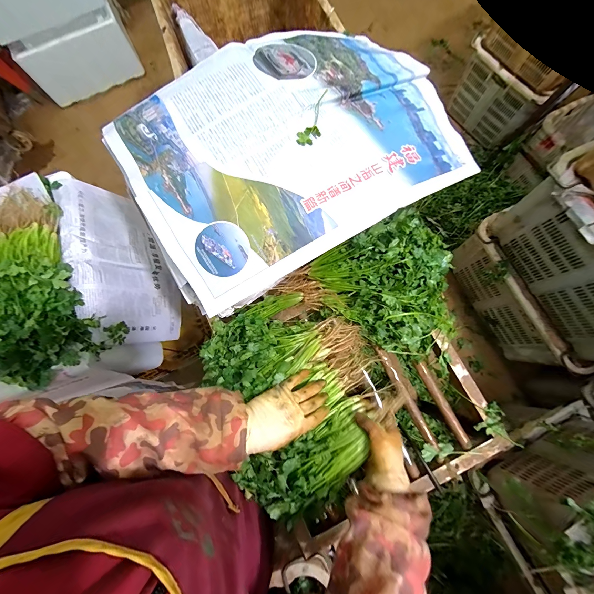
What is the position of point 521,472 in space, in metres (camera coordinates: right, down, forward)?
(0.690, 0.539, 0.806)

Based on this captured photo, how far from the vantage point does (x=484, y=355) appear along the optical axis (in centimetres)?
129.7

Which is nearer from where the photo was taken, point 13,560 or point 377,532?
point 13,560

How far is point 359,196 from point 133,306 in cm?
51.1

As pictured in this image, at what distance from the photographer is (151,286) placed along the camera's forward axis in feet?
2.04

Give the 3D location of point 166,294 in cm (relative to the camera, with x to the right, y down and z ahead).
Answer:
(-32.8, -0.6, 65.8)

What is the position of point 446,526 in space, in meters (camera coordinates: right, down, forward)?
(0.545, 0.839, 0.956)

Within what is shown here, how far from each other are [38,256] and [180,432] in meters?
0.44

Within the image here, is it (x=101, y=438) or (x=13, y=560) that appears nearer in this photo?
(x=13, y=560)

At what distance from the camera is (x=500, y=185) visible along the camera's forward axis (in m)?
1.42

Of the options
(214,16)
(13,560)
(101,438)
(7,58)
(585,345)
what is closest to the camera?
(13,560)

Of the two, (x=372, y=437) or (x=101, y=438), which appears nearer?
(x=101, y=438)

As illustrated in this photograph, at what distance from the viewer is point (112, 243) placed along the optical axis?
58.1cm

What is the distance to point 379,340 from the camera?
21.89 inches

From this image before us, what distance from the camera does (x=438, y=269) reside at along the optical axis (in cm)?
45.9

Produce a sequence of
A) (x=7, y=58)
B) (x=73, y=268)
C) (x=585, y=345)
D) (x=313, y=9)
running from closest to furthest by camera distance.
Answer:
1. (x=73, y=268)
2. (x=313, y=9)
3. (x=585, y=345)
4. (x=7, y=58)

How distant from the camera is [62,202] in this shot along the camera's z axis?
54.7 centimetres

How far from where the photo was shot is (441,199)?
1.44 m

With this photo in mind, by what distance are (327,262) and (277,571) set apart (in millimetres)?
674

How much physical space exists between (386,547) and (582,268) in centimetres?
98.8

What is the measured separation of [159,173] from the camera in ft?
1.25

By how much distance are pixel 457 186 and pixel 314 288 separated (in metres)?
1.40

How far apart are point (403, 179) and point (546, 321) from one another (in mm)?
1069
